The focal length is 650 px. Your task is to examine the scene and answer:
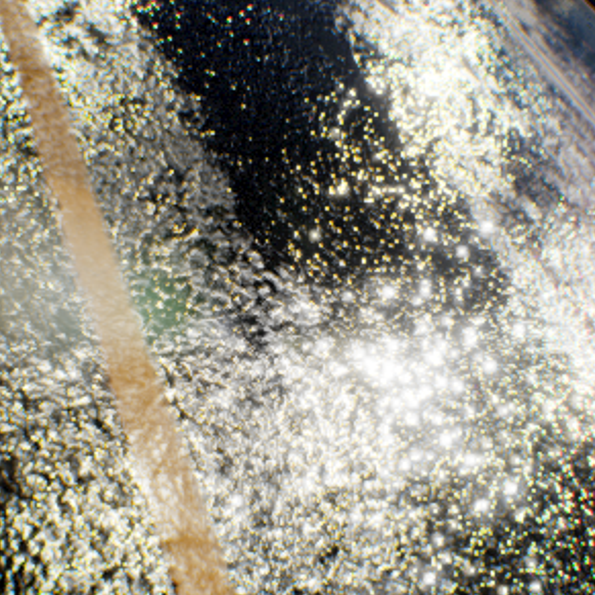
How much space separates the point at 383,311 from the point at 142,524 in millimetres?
1279

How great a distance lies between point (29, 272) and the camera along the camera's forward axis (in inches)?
61.4

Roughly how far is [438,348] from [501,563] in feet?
2.59

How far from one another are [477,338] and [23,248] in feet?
5.71

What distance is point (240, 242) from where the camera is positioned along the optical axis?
2125 mm

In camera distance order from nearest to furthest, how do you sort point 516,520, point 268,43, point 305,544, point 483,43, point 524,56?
point 305,544 < point 516,520 < point 268,43 < point 483,43 < point 524,56

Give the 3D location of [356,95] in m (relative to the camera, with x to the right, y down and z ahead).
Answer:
(0.30, -1.05, 3.53)

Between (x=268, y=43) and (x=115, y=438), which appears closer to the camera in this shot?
(x=115, y=438)

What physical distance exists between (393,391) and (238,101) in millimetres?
1391

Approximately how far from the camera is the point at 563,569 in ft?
6.58

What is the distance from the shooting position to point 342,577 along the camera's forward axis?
59.6 inches

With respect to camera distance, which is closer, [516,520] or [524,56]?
[516,520]

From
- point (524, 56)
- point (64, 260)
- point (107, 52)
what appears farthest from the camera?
point (524, 56)

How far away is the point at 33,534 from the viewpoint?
3.85 feet

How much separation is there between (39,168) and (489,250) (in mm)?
2174

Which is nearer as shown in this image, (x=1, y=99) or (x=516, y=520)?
(x=1, y=99)

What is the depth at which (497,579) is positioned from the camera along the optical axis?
1813 mm

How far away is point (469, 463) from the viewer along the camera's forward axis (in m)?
2.07

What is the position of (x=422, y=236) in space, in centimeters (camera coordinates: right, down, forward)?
(54, -26, 291)

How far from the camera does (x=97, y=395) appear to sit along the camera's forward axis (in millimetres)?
1448

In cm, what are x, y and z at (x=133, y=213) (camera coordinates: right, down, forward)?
(-48, -24, 192)

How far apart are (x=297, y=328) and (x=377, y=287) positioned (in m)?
0.53

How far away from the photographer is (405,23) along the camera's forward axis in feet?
16.4
